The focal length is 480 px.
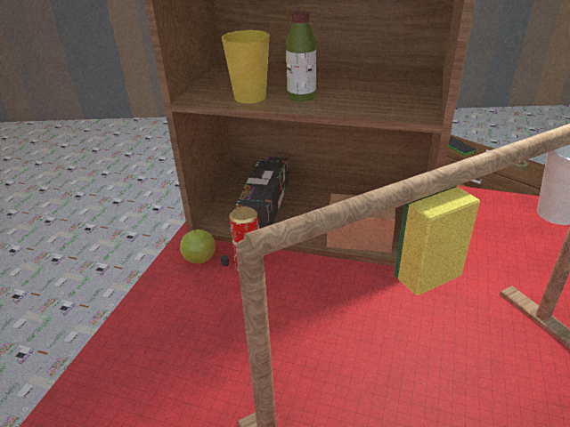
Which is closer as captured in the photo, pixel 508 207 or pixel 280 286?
pixel 280 286

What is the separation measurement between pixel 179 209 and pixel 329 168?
172.7cm

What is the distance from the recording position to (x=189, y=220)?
1049 mm

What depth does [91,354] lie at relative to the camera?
81.9 cm

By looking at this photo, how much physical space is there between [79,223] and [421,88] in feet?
7.436

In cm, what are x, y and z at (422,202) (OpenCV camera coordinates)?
(14.2, -1.2, 49.5)

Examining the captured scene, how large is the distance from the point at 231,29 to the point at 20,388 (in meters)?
1.578

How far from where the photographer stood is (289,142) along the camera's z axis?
3.840 feet

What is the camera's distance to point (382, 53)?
0.994 meters

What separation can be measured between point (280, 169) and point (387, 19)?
0.401m

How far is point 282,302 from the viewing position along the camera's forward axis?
903 mm

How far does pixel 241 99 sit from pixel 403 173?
45.6 cm

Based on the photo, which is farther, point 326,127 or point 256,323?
point 326,127

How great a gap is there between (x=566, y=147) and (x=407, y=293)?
1.329 feet

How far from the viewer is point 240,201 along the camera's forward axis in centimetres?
103.2

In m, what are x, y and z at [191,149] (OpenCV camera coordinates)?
(-0.195, -0.134, 1.006)

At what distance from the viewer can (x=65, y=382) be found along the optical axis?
77.4 centimetres

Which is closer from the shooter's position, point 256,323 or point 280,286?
point 256,323

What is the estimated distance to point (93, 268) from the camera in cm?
235.9

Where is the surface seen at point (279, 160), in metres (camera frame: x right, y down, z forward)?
(-0.014, -0.130, 1.174)

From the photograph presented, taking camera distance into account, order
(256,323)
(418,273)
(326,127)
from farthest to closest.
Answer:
1. (326,127)
2. (418,273)
3. (256,323)

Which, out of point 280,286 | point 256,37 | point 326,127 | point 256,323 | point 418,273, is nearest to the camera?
point 256,323

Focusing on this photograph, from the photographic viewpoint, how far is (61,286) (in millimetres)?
2262
